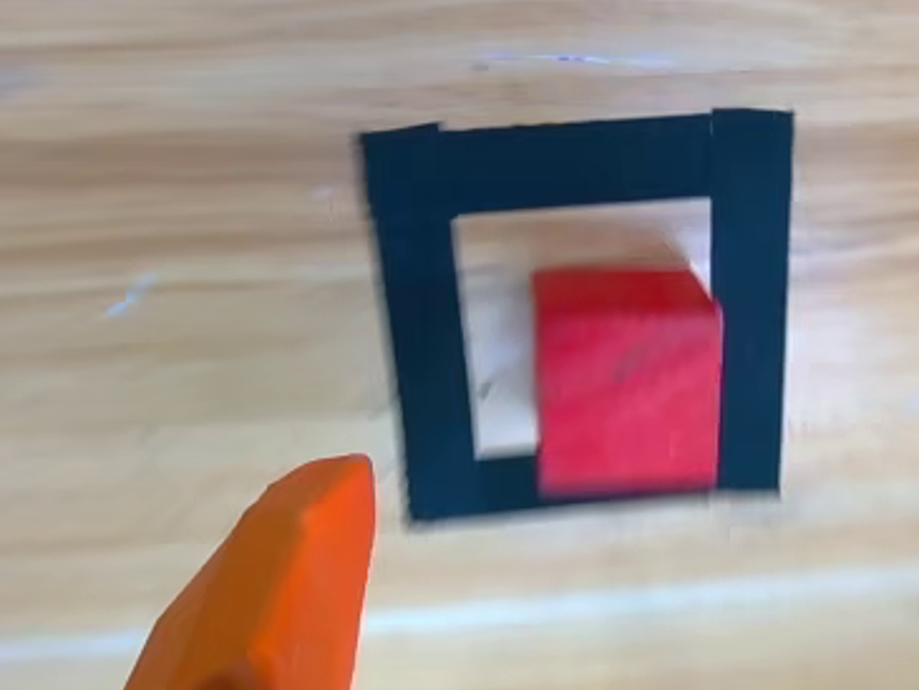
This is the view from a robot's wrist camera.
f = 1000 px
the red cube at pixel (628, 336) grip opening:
3.9 cm.
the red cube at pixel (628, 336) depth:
21.1 cm.
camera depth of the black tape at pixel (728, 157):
23.8 cm.
